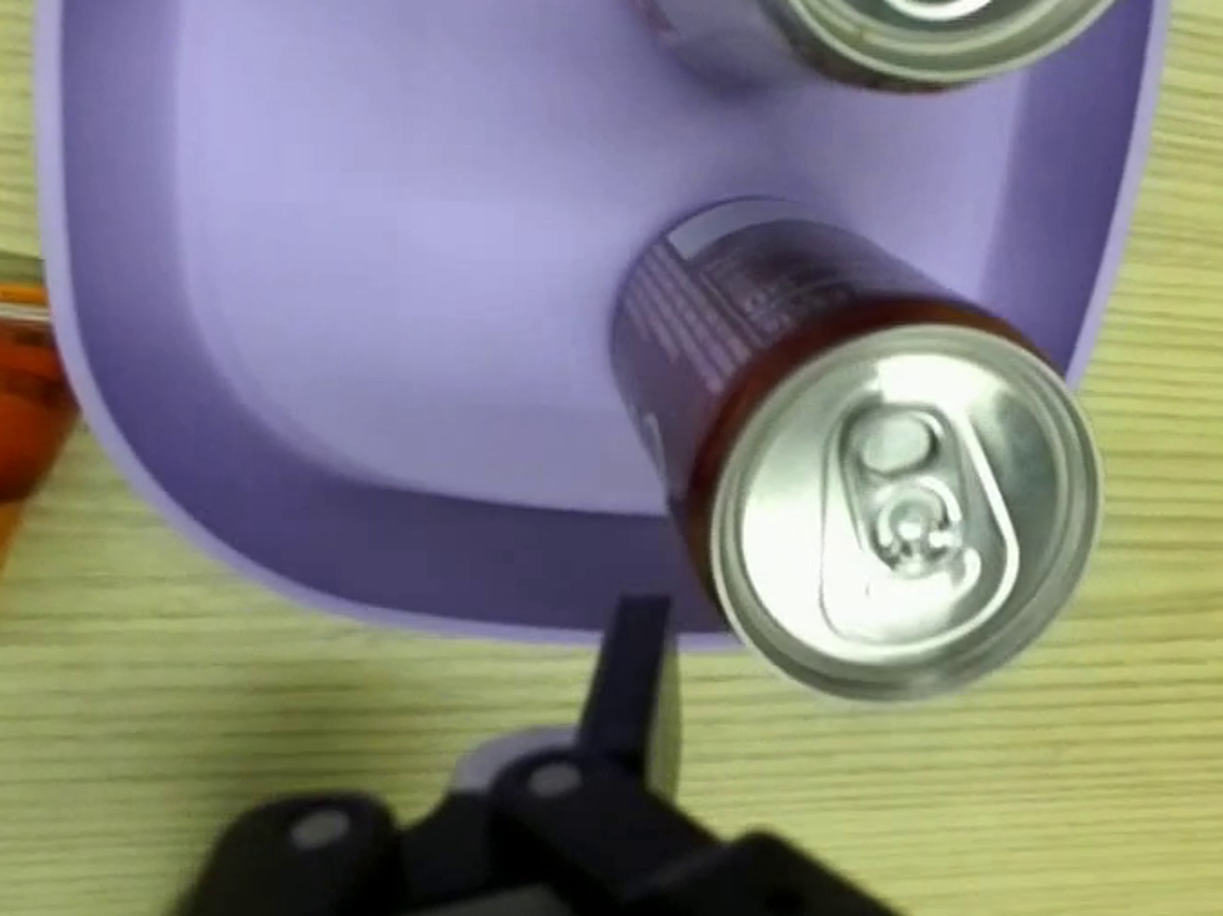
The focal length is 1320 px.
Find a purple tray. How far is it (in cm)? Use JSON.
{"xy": [383, 136], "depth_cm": 24.1}
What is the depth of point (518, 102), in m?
0.243
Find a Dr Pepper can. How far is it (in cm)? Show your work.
Location: (859, 421)
Opposite edges: (681, 532), (1025, 341)
Apparent span = sqrt((1025 - 681)**2 + (532 - 341)**2) = 393 px
Physical span ~ 5.1 cm
Depth = focal length * physical span / apparent span = 1320 * 5.1 / 393 = 17.1 cm
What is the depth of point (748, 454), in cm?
16.6
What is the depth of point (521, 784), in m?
0.112
